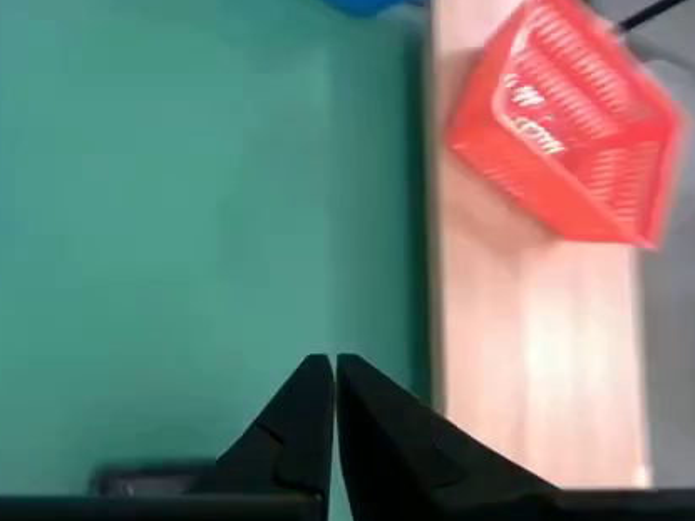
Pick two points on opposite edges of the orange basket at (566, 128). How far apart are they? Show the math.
Real size ≈ 15.8 cm
Opposite edges: (482, 51), (669, 193)
Size in the image = √((669 - 482)² + (193 - 51)²) = 235 px
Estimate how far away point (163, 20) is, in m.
0.316
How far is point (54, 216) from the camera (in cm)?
28.0
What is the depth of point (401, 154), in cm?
38.5
